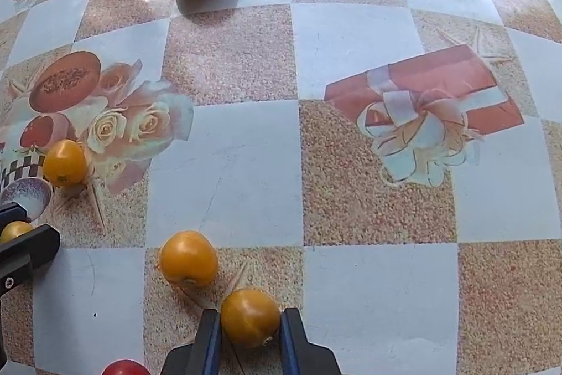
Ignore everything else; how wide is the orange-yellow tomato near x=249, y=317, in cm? about 2.1 cm
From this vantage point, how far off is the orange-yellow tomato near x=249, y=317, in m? about 0.114 m
